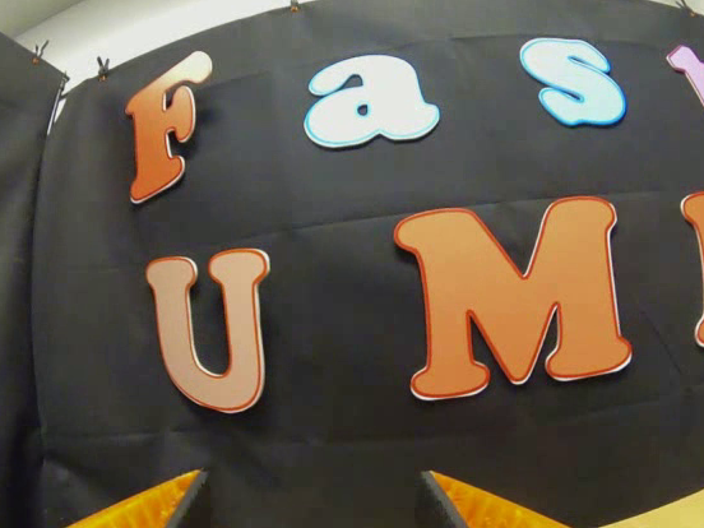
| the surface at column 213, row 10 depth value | 79.1 cm |
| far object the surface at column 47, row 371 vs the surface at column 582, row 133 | The surface at column 47, row 371 |
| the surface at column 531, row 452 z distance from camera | 55.5 cm |
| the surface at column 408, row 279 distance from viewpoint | 62.7 cm |
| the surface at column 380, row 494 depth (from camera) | 60.3 cm |
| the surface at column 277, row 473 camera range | 63.8 cm |
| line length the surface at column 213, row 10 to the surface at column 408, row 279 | 87.3 cm |
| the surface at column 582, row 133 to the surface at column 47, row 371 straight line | 113.2 cm |
